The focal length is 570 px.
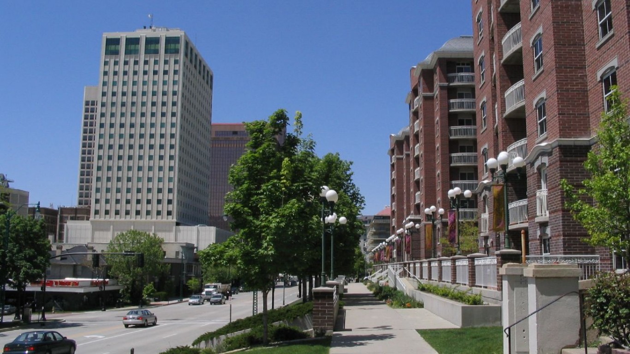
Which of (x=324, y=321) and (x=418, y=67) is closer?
(x=324, y=321)

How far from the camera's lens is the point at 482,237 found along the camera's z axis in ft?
117

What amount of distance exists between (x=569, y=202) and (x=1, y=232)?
1737 inches

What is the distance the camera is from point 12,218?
48.0 m

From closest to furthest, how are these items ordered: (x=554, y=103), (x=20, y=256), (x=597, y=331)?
(x=597, y=331) → (x=554, y=103) → (x=20, y=256)

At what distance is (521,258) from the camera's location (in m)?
16.2

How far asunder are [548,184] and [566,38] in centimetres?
579

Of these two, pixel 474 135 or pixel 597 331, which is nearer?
pixel 597 331

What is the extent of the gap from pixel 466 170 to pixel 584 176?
30912 millimetres

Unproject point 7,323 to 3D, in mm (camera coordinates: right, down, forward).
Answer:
(-24861, 11807, 46000)

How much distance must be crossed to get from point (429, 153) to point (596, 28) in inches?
1356

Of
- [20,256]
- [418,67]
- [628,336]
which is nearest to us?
[628,336]

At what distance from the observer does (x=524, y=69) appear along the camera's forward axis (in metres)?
26.3

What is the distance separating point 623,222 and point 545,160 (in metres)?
9.12

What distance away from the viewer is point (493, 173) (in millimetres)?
18078

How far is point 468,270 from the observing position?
22594mm

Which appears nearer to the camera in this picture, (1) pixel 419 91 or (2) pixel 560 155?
(2) pixel 560 155

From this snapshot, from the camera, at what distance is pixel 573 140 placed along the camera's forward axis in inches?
831

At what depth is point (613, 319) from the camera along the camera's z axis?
852 cm

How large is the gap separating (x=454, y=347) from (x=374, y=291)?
36138mm

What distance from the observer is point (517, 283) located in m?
11.2

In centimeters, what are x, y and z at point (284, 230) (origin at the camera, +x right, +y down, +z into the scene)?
(-93, 161, 1731)

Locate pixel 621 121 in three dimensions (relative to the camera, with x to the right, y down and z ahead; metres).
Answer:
(7.71, -1.39, 14.35)
